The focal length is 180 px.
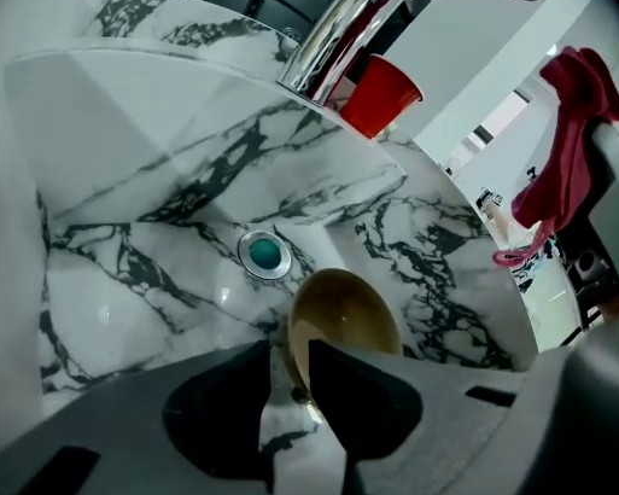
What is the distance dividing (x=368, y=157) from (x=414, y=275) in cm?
18.6

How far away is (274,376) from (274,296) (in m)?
0.07

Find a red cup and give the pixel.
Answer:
(387, 93)

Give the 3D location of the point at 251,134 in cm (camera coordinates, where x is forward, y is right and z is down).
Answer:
(11.1, -3.8, -7.9)

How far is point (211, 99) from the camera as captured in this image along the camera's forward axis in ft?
0.26

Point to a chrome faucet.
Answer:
(350, 19)

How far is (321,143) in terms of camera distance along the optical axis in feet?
0.47

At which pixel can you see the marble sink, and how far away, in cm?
(153, 186), 10.3 cm

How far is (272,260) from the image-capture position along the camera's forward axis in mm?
188

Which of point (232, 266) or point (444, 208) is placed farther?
point (444, 208)

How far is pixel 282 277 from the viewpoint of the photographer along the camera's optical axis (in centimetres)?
18.3

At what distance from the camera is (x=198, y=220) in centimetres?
15.5

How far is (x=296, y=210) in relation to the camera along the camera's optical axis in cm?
21.6

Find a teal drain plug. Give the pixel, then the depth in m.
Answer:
(264,252), 0.187 m

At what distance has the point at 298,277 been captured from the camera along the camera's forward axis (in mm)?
195

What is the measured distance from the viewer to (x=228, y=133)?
0.10m

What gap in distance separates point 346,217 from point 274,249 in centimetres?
14.5

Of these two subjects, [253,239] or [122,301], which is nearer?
[122,301]

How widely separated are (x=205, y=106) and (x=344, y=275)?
0.16 meters

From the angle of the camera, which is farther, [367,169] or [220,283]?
[367,169]

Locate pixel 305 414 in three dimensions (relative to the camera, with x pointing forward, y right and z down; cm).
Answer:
(11.6, 0.1, 13.5)

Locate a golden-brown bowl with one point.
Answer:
[348, 312]
